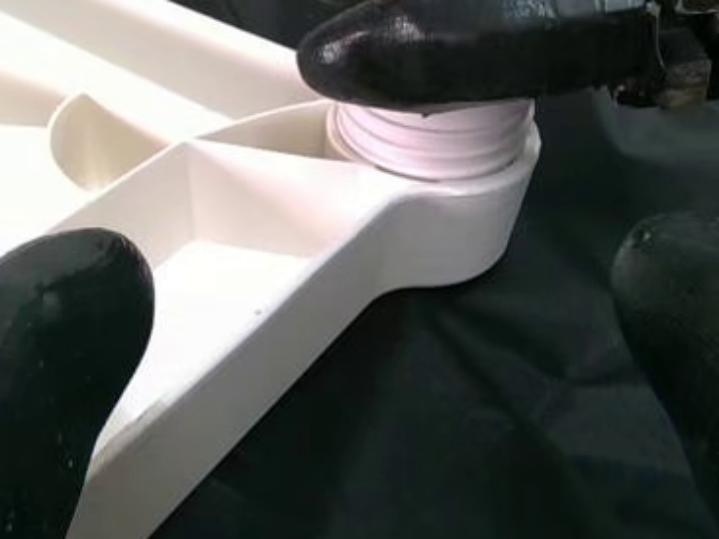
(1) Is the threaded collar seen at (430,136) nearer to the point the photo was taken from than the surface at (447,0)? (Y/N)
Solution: N.
